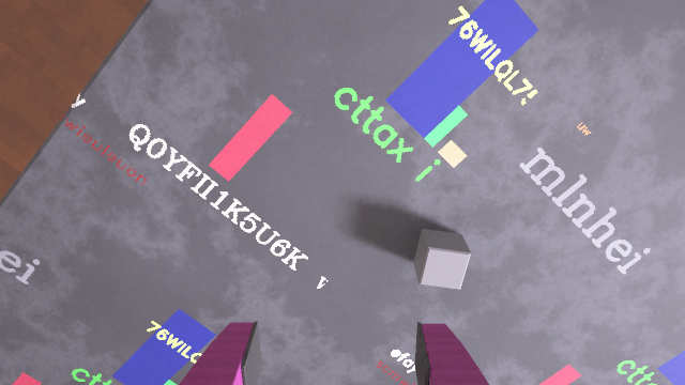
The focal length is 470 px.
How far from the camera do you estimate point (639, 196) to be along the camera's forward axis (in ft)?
0.648

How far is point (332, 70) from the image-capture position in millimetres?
178

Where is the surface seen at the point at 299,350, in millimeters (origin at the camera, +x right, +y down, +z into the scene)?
(-21, 77, 230)

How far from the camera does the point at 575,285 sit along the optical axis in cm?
21.5

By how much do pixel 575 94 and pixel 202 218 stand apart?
16.0cm

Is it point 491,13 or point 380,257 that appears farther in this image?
point 380,257

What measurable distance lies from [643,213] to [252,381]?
180mm

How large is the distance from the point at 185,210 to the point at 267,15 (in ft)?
0.288

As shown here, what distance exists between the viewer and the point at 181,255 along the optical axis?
0.209 meters

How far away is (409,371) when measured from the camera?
234mm

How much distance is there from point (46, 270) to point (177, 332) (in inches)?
2.55

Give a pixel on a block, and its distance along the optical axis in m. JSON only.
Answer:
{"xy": [441, 259], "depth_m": 0.189}

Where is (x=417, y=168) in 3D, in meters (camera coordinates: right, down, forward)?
(0.031, -0.010, 0.193)

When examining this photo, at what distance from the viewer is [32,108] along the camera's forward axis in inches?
35.85

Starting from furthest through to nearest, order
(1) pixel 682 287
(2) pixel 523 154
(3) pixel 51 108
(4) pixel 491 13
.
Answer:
(3) pixel 51 108 > (1) pixel 682 287 > (2) pixel 523 154 > (4) pixel 491 13

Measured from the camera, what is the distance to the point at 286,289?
0.709 feet

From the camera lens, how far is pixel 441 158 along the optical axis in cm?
19.2

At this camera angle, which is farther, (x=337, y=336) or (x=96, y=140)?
(x=337, y=336)
